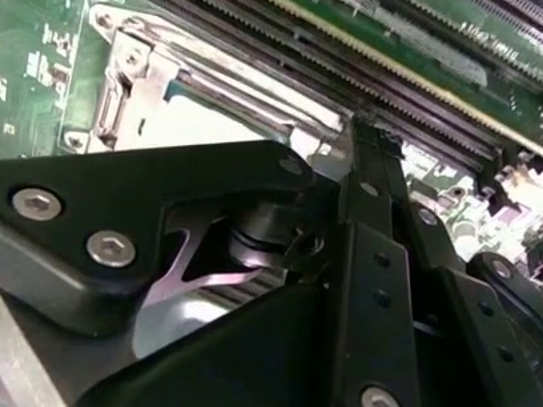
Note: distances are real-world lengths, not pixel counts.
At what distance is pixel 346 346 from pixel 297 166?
0.053m

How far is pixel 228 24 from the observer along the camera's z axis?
14.9cm

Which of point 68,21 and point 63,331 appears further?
point 68,21

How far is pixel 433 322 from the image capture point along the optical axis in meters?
0.093

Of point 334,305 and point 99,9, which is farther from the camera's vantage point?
point 99,9

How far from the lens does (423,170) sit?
17.2 cm

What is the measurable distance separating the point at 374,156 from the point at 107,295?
0.087 meters

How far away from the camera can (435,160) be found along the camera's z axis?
0.169 metres

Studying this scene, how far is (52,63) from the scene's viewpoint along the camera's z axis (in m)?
0.181

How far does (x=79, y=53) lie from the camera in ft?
0.576

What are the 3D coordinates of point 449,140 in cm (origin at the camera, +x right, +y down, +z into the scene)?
(5.5, -2.0, 15.9)

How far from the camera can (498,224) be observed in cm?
18.0

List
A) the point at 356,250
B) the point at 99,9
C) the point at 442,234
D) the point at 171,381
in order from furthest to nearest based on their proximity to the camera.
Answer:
the point at 99,9 > the point at 442,234 > the point at 356,250 > the point at 171,381

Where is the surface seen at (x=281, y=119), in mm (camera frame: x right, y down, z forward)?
(3, -27, 166)

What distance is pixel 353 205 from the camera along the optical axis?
10.7cm

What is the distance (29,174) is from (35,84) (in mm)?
126

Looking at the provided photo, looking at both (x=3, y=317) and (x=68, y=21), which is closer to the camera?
(x=3, y=317)

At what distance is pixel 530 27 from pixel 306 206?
7.2 cm

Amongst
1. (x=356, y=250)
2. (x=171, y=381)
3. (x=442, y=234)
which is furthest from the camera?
(x=442, y=234)

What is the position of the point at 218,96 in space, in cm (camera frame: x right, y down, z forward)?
(-1.6, -3.4, 16.8)

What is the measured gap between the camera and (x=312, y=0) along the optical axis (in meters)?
0.115

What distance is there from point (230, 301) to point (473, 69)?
15.9cm

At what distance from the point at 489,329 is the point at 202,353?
46mm
